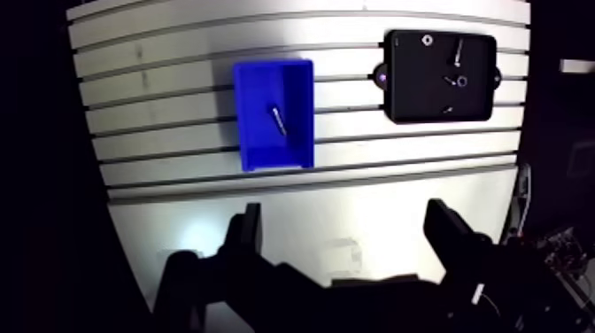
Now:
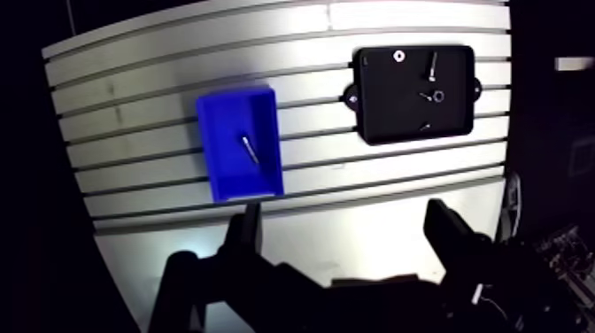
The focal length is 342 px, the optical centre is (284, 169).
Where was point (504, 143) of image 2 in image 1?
[518, 133]
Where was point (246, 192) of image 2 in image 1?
[274, 164]
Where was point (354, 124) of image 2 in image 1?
[381, 102]
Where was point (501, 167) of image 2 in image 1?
[514, 155]
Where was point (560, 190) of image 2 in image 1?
[558, 190]
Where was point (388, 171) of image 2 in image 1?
[410, 151]
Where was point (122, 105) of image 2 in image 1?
[149, 70]
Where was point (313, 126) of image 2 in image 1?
[342, 101]
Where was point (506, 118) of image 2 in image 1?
[521, 108]
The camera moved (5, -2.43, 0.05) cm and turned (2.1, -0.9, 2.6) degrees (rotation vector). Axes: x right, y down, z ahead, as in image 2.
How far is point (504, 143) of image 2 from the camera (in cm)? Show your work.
In image 1: (518, 133)
Lens distortion: too large to triangulate
Depth by eye ≈ 54.3 cm
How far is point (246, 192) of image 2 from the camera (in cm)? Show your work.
In image 1: (274, 164)
Lens distortion: small
Corrected for the turn = (274, 164) rotated by (-2.1, 0.9, -2.6) degrees = (279, 177)
Disparity in x = 279 − 246 = 33 px
Pixels from centre = 279 − 284 = -5 px
Depth = (focal length × move right − pixels from centre × move ahead) ÷ disparity = (342 × 5 − (-5) × 0.05) ÷ 33 = (1710 − (-0.25)) ÷ 33 = 1710.25 ÷ 33 = 51.8 cm
